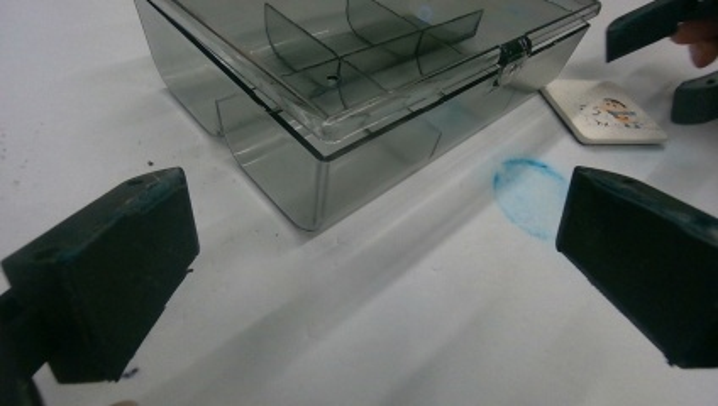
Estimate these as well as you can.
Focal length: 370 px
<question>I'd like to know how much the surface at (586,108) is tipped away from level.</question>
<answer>5°</answer>
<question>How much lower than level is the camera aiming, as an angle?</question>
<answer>51°</answer>
